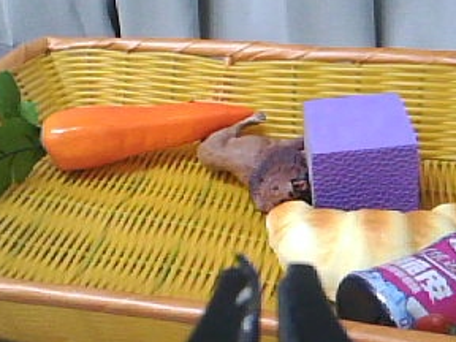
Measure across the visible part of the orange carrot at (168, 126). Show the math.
True size ~ 13.7 cm
Edge pixels: (43, 142), (252, 116)
Size in pixels = sqrt((252 - 43)**2 + (142 - 116)**2) = 211 px
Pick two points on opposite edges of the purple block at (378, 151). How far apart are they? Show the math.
True size ~ 6.1 cm
Edge pixels: (306, 151), (418, 151)
Size in pixels = 418 - 306 = 112 px
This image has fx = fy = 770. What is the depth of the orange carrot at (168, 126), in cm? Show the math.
Distance from the camera = focal length * true size / size in pixels = 770 * 13.7 / 211 = 50.0 cm
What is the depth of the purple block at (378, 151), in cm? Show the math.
Distance from the camera = focal length * true size / size in pixels = 770 * 6.1 / 112 = 41.9 cm
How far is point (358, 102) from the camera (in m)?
0.463
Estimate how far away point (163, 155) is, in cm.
53.0
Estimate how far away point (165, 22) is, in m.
0.715
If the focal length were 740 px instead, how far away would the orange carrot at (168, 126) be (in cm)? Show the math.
Distance from the camera = focal length * true size / size in pixels = 740 * 13.7 / 211 = 48.0 cm
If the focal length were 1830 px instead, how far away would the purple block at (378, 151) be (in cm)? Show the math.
Distance from the camera = focal length * true size / size in pixels = 1830 * 6.1 / 112 = 99.7 cm
